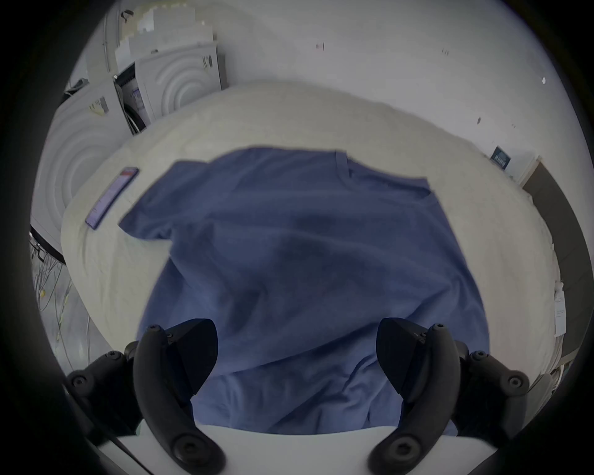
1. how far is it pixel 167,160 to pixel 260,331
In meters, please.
around 0.31m
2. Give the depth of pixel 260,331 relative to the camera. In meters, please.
around 0.13m
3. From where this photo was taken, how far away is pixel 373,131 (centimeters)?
around 29cm
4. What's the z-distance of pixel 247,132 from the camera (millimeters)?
around 266mm
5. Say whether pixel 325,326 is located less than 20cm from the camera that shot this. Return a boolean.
true
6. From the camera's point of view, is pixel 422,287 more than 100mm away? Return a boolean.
true
